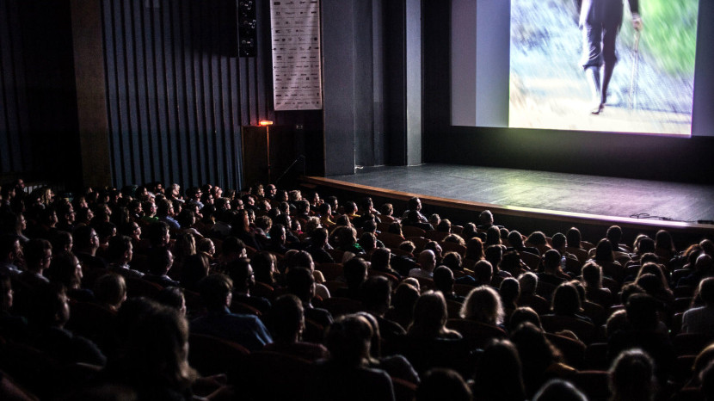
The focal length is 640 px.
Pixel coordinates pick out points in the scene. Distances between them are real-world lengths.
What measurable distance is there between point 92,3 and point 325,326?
1018 centimetres

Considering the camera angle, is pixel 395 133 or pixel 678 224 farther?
pixel 395 133

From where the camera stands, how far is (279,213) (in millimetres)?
7281

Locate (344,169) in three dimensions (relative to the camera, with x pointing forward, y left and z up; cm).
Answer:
(1405, 27, 69)

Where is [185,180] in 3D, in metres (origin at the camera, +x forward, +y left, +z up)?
(13.15, 3.54, 0.42)

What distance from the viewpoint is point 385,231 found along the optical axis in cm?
805

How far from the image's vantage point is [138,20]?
12211 millimetres

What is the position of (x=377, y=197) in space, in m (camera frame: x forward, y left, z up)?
(11.54, -0.37, 0.05)

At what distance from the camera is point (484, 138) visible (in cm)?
1580

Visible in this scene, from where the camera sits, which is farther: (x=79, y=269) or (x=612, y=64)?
(x=612, y=64)

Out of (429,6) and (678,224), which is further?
(429,6)

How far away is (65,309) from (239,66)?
36.8 feet

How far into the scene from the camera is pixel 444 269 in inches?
165

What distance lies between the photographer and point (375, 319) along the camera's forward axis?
115 inches

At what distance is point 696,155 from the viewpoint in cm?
1249

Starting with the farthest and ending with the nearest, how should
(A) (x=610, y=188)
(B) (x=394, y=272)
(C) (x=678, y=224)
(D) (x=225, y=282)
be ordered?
1. (A) (x=610, y=188)
2. (C) (x=678, y=224)
3. (B) (x=394, y=272)
4. (D) (x=225, y=282)

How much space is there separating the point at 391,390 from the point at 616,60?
39.3 ft

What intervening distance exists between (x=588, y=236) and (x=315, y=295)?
19.7 ft

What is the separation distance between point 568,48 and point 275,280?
10498 millimetres

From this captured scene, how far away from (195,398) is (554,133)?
13.5 meters

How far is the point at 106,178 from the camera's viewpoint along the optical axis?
11.8m

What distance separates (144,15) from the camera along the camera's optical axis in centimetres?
1229

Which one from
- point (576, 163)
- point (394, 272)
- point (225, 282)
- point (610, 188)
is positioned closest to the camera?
point (225, 282)
